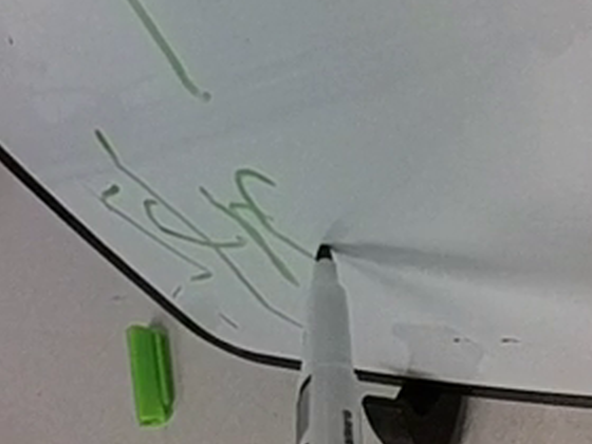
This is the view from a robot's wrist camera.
The image puts the white marker located at (x=326, y=387) at a depth of 0.114 meters.
The range from the camera to pixel (x=478, y=377) is 0.176 meters.
The camera sees pixel (x=210, y=64) at a depth of 0.112 meters.
The distance from the camera to pixel (x=89, y=303) is 0.336 meters.
With pixel (x=170, y=60) set to zero depth, pixel (x=557, y=335) sits at 0.024 meters.
The depth at pixel (x=204, y=144) is 0.134 meters.
The white marker located at (x=326, y=387) and pixel (x=546, y=297) sit about 0.045 meters from each other.
From pixel (x=89, y=303) to pixel (x=204, y=144) it is 0.224 meters.
